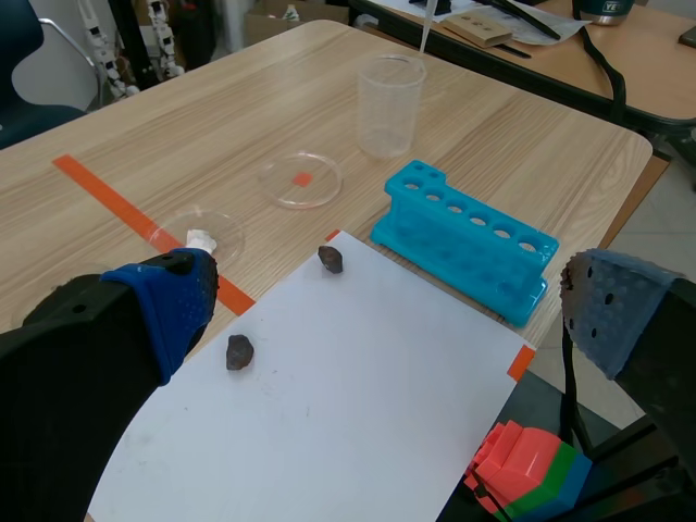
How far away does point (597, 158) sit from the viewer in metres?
0.548

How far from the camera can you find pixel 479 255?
37.3 centimetres

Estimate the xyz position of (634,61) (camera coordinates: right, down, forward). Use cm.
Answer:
(49.9, -36.6, 74.5)

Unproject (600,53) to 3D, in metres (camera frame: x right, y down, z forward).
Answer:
(0.428, -0.370, 0.726)

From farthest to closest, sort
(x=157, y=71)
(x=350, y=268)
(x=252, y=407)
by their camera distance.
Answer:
(x=157, y=71)
(x=350, y=268)
(x=252, y=407)

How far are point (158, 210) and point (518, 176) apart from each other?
1.350 ft

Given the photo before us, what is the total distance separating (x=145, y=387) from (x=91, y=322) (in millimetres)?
24

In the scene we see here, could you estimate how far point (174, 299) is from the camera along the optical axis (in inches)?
3.80

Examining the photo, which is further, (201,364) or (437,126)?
(437,126)

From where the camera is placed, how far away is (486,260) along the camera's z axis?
37.1 cm

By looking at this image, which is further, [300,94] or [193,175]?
[300,94]

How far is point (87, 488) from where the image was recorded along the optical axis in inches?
2.94

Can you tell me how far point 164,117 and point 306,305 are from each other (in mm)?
355

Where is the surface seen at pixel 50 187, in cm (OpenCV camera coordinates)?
(-32.7, -8.8, 46.0)

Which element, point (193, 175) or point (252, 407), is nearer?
point (252, 407)

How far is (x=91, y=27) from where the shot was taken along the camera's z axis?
1.525 metres

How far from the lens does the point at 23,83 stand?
1.368 meters

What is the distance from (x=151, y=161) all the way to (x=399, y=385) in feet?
1.262

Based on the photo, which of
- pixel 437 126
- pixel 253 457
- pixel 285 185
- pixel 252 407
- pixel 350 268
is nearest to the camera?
pixel 253 457

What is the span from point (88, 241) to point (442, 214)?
337 millimetres

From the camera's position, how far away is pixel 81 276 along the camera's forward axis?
0.369m

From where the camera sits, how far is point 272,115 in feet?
1.879

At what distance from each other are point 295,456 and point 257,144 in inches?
14.80
